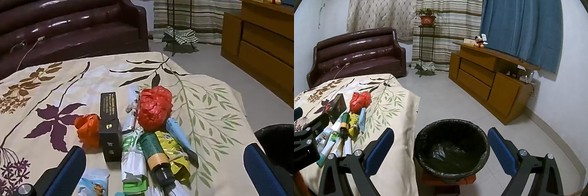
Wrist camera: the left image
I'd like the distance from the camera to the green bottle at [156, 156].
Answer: The green bottle at [156, 156] sits about 0.209 m away.
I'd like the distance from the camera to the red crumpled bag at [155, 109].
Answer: The red crumpled bag at [155, 109] sits about 0.274 m away.
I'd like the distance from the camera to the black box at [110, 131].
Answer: The black box at [110, 131] sits about 0.214 m away.
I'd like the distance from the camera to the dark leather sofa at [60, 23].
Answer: The dark leather sofa at [60, 23] sits about 1.764 m away.
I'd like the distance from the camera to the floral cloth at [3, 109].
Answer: The floral cloth at [3, 109] sits about 0.328 m away.
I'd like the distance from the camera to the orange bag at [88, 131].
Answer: The orange bag at [88, 131] sits about 0.240 m away.
